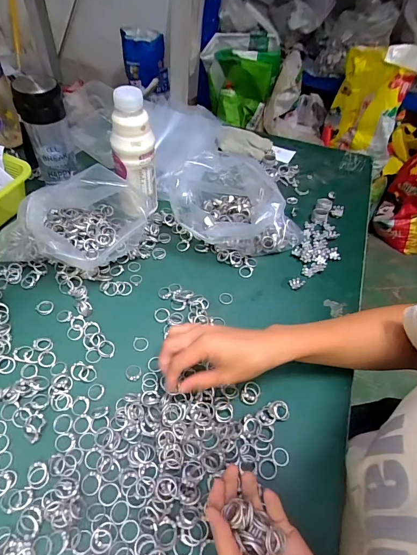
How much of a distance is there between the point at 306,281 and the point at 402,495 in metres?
0.345

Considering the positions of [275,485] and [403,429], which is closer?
[403,429]

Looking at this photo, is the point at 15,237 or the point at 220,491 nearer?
the point at 220,491

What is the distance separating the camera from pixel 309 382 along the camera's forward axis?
1.360ft

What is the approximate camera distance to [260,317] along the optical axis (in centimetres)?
48.3

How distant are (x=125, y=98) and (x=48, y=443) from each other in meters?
0.443

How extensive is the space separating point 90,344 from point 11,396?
10.7cm

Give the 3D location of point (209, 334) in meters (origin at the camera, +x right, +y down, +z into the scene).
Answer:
(0.000, 0.060, 0.337)

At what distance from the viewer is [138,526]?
0.302 metres

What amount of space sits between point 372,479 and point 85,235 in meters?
0.451

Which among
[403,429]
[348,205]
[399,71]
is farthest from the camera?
[399,71]

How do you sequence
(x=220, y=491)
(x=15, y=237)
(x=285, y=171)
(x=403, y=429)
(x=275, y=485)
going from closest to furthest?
(x=403, y=429) < (x=220, y=491) < (x=275, y=485) < (x=15, y=237) < (x=285, y=171)

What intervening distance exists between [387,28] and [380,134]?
38.5 cm

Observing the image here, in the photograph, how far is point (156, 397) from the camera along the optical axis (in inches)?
15.13

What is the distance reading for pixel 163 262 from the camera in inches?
21.26

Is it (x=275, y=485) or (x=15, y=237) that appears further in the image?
(x=15, y=237)

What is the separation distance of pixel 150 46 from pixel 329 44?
2.941 feet

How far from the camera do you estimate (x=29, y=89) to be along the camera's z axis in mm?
490

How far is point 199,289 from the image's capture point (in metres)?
0.500

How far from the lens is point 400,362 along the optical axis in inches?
15.89

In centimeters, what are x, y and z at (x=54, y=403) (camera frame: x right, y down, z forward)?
(-18.1, 14.9, 36.9)

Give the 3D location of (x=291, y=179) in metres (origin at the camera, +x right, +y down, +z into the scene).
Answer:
(0.171, -0.200, 0.722)

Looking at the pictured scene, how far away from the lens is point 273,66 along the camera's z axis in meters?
1.513
